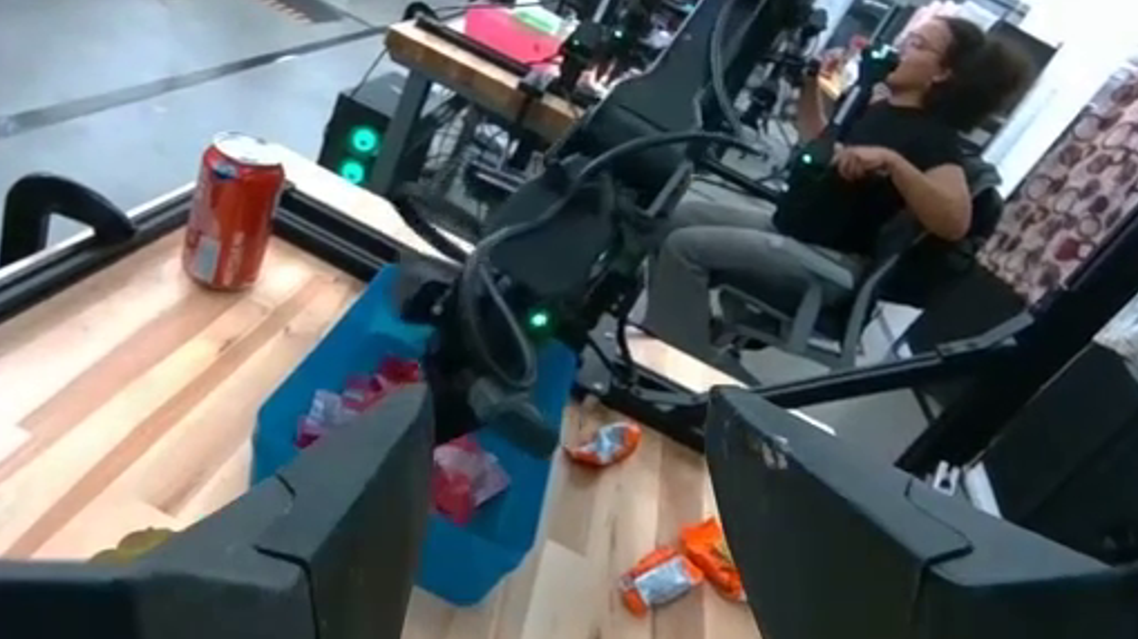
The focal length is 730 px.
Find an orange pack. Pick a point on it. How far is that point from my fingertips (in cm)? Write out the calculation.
Where the fingertips would meet: at (579, 423), depth: about 11.0 cm
Orange pack: at (703, 537), depth: about 59.9 cm
Ahead = object depth - fingertip depth = 59.9 - 11.0 = 48.9 cm
Right of the fingertips: about 14.8 cm
Down from the fingertips: about 18.0 cm
Total distance = sqrt(ahead^2 + right^2 + down^2) = sqrt(48.9^2 + 14.8^2 + 18.0^2) = 54.2 cm
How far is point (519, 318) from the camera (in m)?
0.428
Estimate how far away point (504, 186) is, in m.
2.644
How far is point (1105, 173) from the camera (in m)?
2.911
